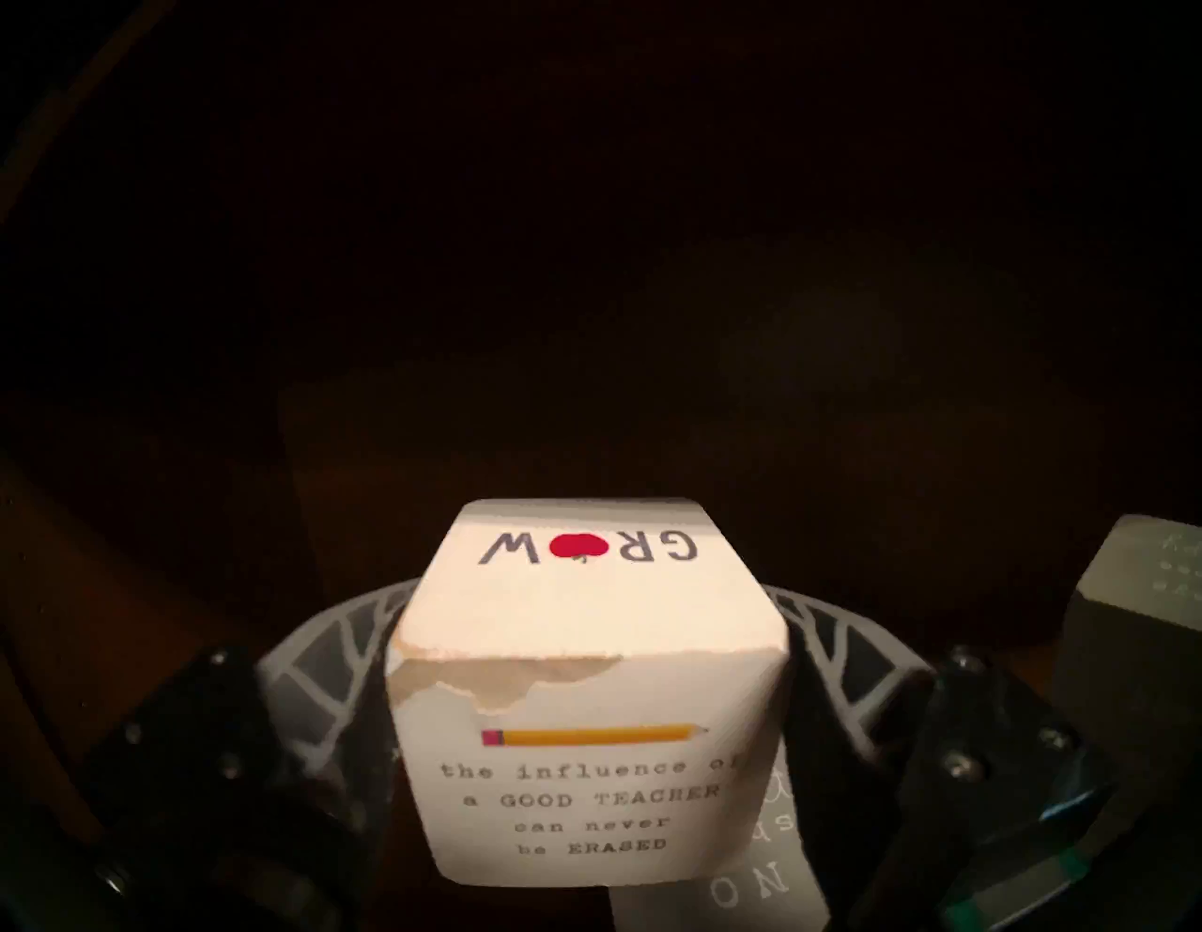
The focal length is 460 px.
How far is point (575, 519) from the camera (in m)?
0.119
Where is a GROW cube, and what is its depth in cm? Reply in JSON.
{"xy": [584, 690], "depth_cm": 7.6}
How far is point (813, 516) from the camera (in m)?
0.317
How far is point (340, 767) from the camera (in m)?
0.058
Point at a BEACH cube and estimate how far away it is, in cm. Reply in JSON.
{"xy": [748, 891], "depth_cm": 10.1}
